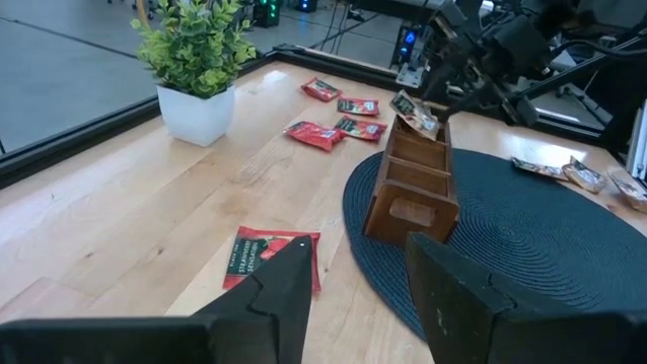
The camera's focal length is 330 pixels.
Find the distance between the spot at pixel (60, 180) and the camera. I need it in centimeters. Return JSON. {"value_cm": 32.4}
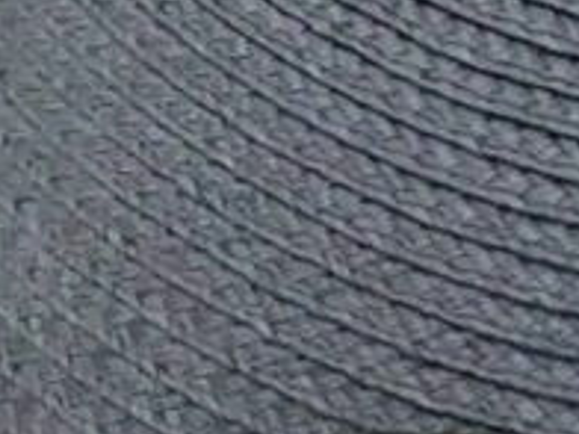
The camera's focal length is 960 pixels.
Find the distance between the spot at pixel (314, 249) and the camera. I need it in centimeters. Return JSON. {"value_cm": 12.2}
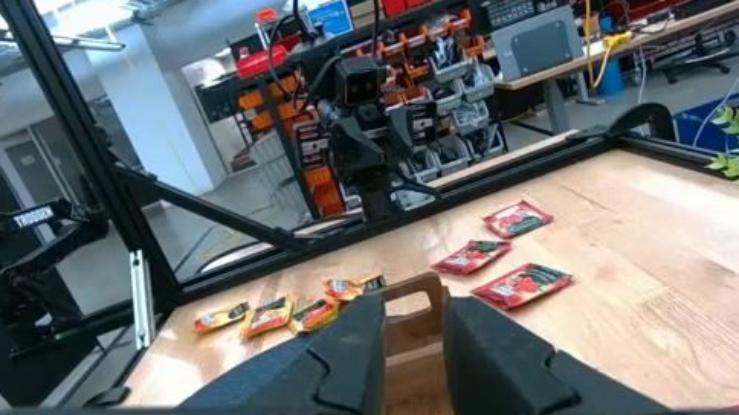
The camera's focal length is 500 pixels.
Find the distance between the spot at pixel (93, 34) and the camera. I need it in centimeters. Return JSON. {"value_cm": 439.9}
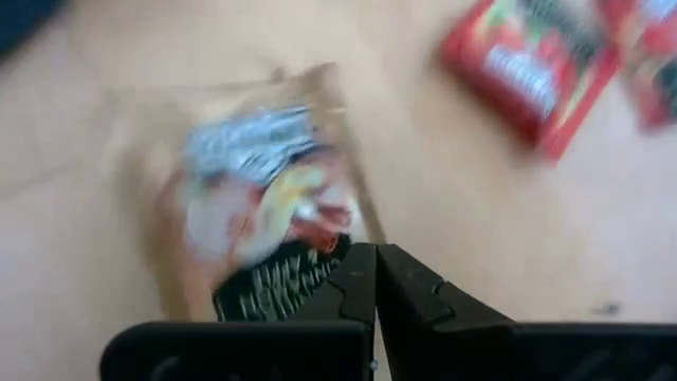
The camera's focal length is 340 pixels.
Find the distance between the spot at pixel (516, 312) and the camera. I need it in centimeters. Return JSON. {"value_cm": 12.8}
